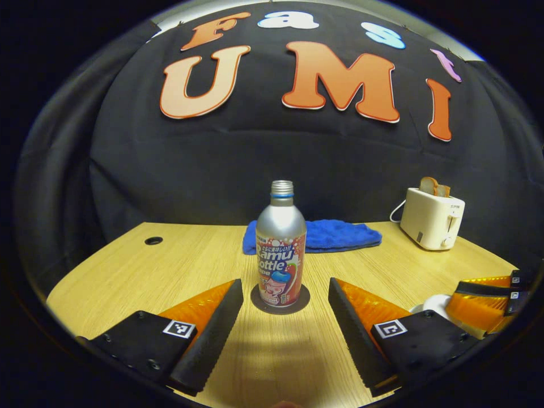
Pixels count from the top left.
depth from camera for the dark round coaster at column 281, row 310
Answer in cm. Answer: 20.3
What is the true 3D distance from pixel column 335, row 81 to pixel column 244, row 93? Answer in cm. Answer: 25.2
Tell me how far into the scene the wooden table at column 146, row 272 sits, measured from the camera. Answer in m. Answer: 0.257
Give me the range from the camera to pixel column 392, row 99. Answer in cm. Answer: 36.7
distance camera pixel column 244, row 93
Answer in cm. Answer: 39.0
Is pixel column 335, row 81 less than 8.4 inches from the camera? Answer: nope
